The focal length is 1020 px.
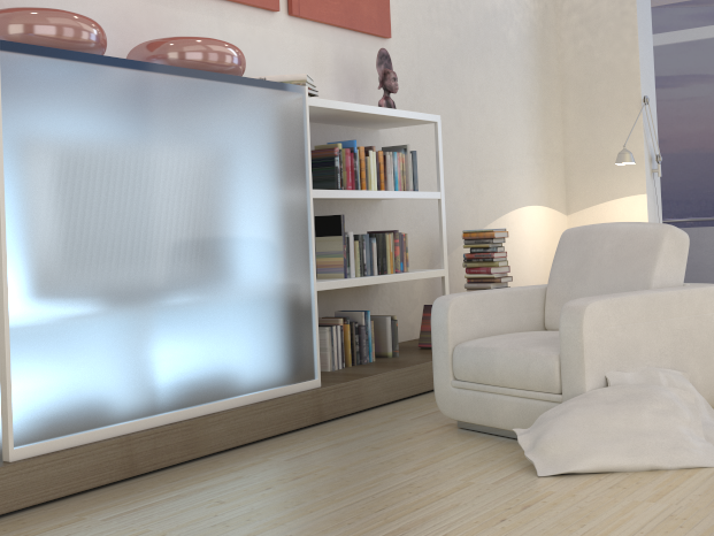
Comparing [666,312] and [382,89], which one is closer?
[666,312]

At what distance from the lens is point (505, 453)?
12.8 feet

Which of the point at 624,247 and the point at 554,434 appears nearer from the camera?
the point at 554,434

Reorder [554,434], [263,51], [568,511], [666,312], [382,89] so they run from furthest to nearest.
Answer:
[382,89], [263,51], [666,312], [554,434], [568,511]

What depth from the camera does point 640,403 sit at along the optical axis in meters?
3.68

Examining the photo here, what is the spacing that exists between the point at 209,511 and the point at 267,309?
4.26 ft

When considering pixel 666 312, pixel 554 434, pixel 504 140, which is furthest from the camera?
pixel 504 140

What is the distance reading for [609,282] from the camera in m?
4.41

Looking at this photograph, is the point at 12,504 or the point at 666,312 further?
the point at 666,312

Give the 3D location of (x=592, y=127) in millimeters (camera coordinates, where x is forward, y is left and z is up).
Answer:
(8503, -1986, 1186)

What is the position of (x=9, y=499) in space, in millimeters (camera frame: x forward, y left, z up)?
(3362, 1120, -745)

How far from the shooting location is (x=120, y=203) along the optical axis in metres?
3.79

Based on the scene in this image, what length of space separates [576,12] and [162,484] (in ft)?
20.4

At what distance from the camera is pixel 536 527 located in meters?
2.94

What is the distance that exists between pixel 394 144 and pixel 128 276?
3049 millimetres

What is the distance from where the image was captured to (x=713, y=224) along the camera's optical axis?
14882 millimetres

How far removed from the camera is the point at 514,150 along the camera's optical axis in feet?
26.0

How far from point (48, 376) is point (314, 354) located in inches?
57.8

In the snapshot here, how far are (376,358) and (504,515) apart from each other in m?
2.70

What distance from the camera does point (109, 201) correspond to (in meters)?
3.75

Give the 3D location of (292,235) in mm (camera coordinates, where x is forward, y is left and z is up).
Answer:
(4601, 290, 149)

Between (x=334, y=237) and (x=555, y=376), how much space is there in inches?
72.8

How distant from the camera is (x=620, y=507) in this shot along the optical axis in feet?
10.2
